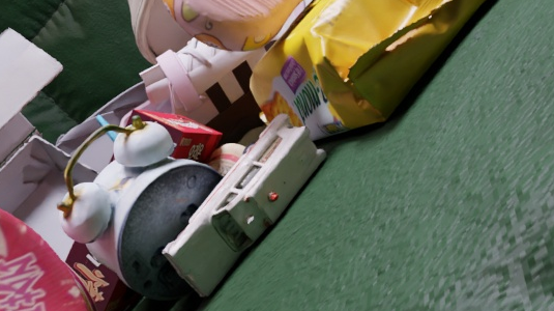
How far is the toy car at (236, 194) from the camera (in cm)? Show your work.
Edge pixels: (306, 130), (182, 278)
True size: about 11.1 cm
Apparent size = sqrt((306 - 182)^2 + (278 - 130)^2) = 193 px
Focal length: about 950 px
Distance = focal length * true size / apparent size = 950 * 11.1 / 193 = 54.6 cm
